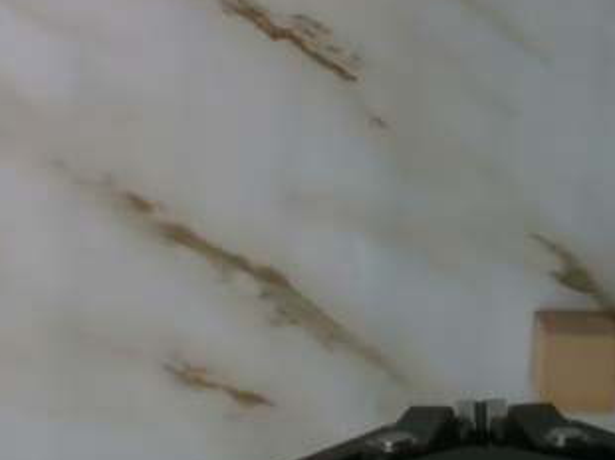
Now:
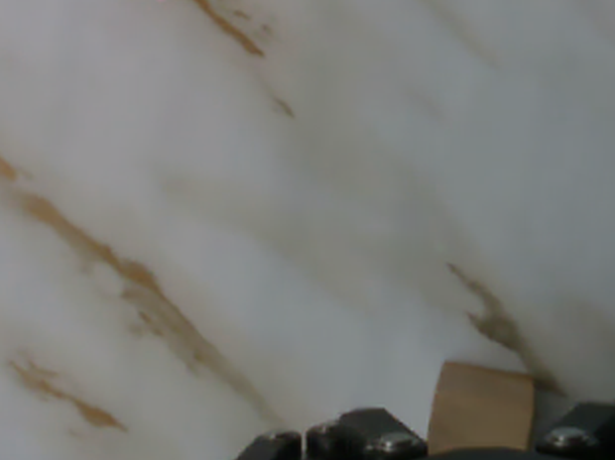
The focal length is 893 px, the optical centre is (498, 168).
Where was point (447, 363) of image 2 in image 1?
[536, 313]
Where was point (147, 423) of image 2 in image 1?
[295, 398]
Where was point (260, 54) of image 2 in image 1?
[353, 79]
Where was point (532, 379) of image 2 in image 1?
[608, 314]
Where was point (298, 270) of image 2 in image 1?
[406, 255]
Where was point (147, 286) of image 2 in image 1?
[281, 285]
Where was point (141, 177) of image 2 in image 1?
[263, 195]
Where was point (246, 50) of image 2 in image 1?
[341, 77]
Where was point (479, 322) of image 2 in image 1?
[559, 276]
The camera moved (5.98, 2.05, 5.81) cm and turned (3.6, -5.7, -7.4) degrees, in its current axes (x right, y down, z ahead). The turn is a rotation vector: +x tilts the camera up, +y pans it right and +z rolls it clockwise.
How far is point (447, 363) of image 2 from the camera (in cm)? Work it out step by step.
Same point in image 1: (536, 313)
Lens distortion: small
Corrected for the turn = (536, 313) rotated by (-3.6, 5.7, 7.4) degrees = (603, 382)
Parallax in x = 603 - 447 = 156 px
Pixels from centre = 603 - 498 = 105 px
Depth = (focal length · move right - pixels from centre · move ahead) / parallax = (893 · 5.98 - 105 · 5.81) / 156 = (5340.14 - 610.05) / 156 = 4730.09 / 156 = 30.3 cm
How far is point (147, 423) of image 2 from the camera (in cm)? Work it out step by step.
Same point in image 1: (295, 398)
Lens distortion: small
Corrected for the turn = (295, 398) rotated by (-3.6, 5.7, 7.4) degrees = (352, 431)
Parallax in x = 352 - 147 = 205 px
Pixels from centre = 352 - 498 = -146 px
Depth = (focal length · move right - pixels from centre · move ahead) / parallax = (893 · 5.98 - (-146) · 5.81) / 205 = (5340.14 - (-848.26)) / 205 = 6188.4 / 205 = 30.2 cm
